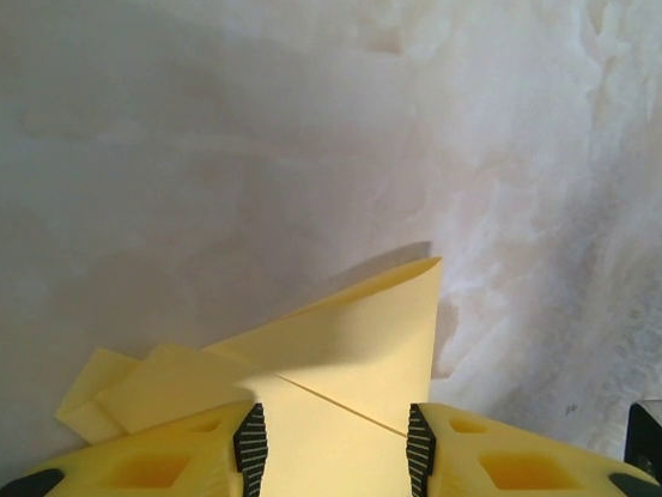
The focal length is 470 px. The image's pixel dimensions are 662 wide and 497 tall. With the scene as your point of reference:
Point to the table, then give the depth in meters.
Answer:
(195, 104), 0.067 meters

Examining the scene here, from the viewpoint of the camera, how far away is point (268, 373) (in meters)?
0.092

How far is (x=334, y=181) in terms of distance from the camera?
8.9cm

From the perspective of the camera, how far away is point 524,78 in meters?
0.120

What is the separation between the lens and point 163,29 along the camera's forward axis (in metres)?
0.062

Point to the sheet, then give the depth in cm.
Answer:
(356, 344), 10.7 cm

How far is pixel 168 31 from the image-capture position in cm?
6.2

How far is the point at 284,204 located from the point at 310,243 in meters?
0.011

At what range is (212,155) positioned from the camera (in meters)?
0.071

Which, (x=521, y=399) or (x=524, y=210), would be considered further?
(x=521, y=399)

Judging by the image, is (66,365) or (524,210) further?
(524,210)

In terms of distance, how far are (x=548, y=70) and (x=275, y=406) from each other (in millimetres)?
111

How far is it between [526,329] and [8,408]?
0.513 feet

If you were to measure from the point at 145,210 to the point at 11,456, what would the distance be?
0.039 metres

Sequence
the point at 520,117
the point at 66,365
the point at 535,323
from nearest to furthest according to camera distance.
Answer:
1. the point at 66,365
2. the point at 520,117
3. the point at 535,323

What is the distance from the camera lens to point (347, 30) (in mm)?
80

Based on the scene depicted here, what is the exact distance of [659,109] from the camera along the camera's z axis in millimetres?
191

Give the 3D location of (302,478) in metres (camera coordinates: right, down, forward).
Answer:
(-0.007, 0.053, 0.108)

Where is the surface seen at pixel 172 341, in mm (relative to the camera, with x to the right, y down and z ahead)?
(-26, 15, 77)
